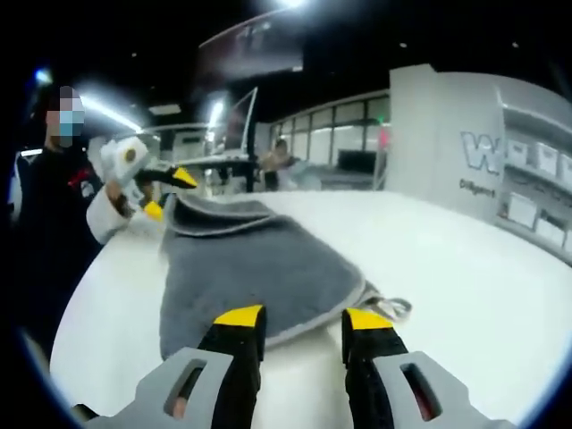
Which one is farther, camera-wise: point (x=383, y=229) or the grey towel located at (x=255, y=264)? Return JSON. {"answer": "point (x=383, y=229)"}
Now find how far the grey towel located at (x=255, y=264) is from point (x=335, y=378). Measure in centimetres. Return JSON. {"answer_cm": 11.9}
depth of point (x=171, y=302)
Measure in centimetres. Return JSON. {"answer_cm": 10.5}
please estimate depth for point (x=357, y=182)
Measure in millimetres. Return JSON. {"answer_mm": 2483}
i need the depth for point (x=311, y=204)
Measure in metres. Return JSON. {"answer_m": 0.549}
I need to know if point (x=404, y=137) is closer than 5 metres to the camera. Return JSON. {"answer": true}
